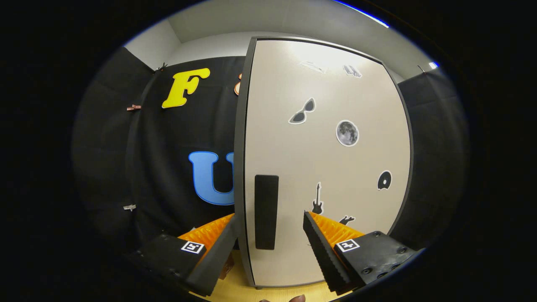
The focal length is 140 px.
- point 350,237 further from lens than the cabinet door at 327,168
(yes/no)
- no
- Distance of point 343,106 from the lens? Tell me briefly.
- Point 343,106 sits about 19.4 centimetres away.
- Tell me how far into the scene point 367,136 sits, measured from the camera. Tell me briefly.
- Approximately 19.2 centimetres.
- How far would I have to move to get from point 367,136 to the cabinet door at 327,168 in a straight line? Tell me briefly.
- About 10.0 centimetres apart.
